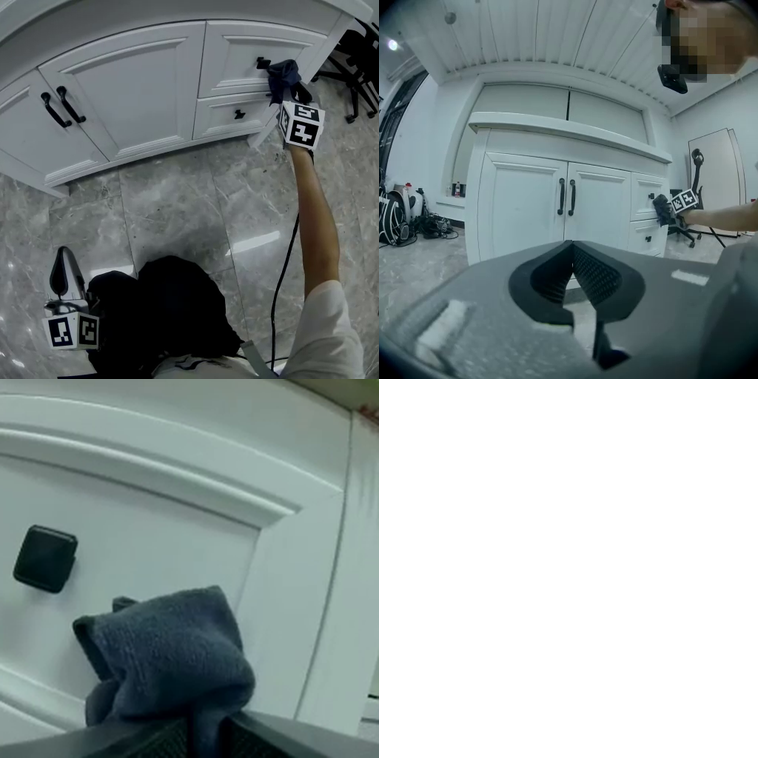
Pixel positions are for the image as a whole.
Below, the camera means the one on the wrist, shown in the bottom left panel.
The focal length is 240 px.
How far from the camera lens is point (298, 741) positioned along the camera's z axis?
0.063 meters

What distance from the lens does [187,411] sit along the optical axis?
0.142 m

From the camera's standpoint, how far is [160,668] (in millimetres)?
92

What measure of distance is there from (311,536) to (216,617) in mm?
77

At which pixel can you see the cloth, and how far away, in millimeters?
[167, 646], 94 millimeters

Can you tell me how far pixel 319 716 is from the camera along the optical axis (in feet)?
0.357

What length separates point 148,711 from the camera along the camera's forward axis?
9.0cm

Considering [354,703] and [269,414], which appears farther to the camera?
[269,414]

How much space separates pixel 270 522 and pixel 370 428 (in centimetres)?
14.1

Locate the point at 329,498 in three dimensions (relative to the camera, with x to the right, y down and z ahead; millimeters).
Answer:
(86, -46, 133)

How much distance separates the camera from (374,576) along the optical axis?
0.415ft

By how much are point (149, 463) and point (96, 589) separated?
2.93 inches

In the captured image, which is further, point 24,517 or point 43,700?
point 24,517

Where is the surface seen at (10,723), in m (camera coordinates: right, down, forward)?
(-0.101, 0.082, 0.099)

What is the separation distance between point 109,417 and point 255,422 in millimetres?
93

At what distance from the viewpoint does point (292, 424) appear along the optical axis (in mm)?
147

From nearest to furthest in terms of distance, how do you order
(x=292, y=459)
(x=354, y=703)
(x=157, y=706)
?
(x=157, y=706) < (x=354, y=703) < (x=292, y=459)

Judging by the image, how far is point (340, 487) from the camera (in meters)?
0.138

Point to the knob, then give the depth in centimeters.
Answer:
[43, 560], 10.7 centimeters
